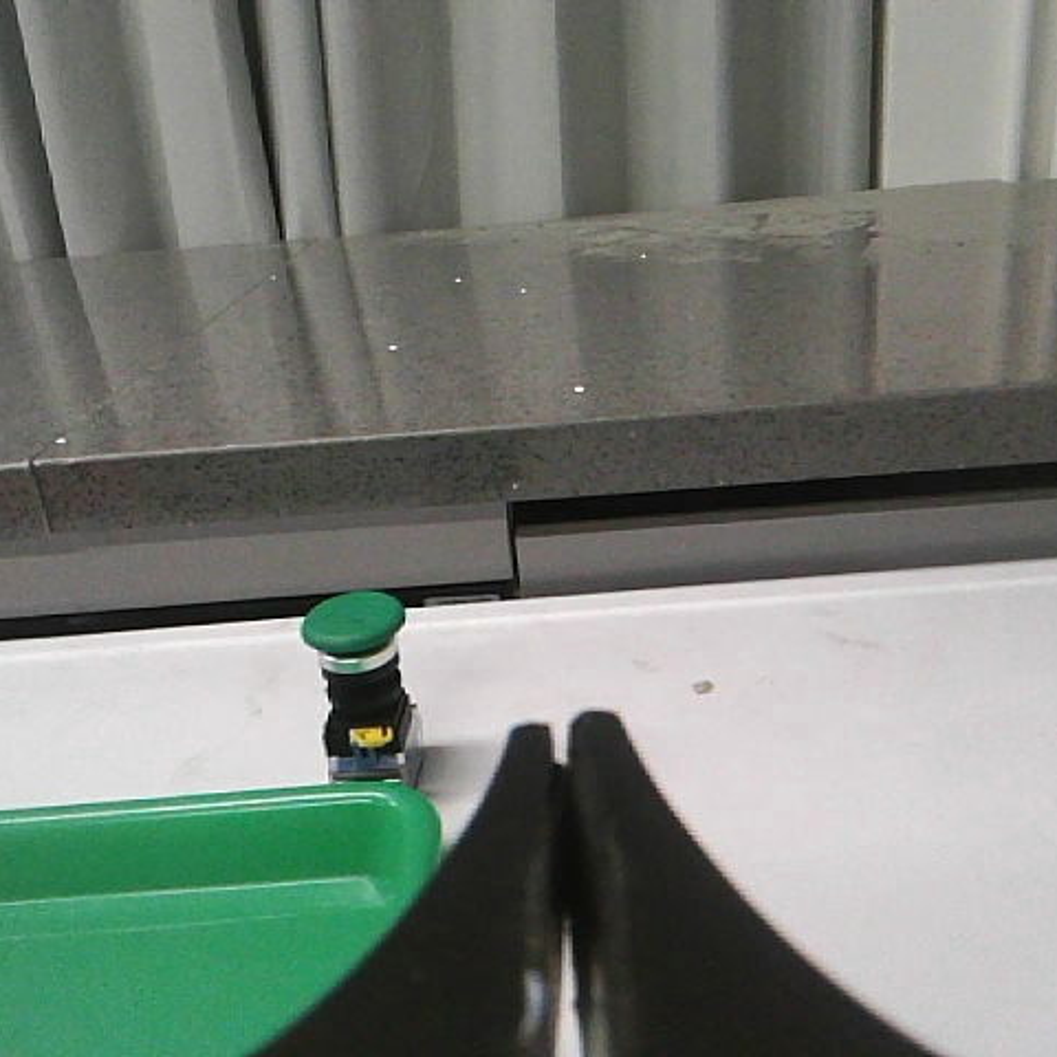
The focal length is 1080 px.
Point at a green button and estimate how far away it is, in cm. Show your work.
Pixel: (349, 626)
Opposite edges: (302, 624), (401, 624)
Apparent size = 401 − 302 = 99 px
Actual size ≈ 3.6 cm
Depth = focal length × actual size ÷ apparent size = 1080 × 3.6 ÷ 99 = 39.3 cm
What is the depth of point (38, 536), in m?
0.539
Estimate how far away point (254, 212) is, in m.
1.099
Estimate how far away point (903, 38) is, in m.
1.044
